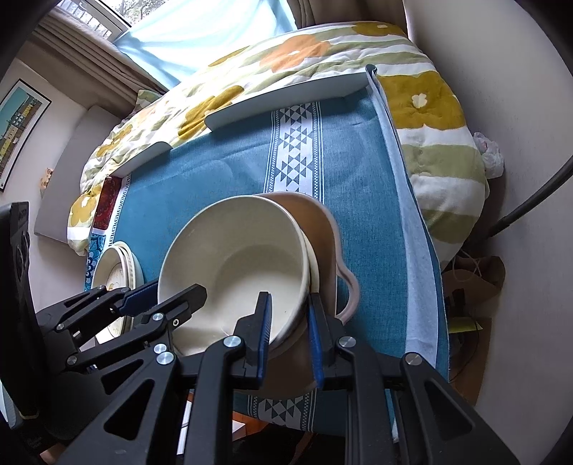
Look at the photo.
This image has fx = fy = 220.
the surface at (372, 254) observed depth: 17.4 cm
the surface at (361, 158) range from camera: 20.1 cm
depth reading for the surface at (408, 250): 16.1 cm
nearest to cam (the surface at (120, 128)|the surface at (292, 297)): The surface at (292, 297)
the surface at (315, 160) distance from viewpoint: 22.1 cm
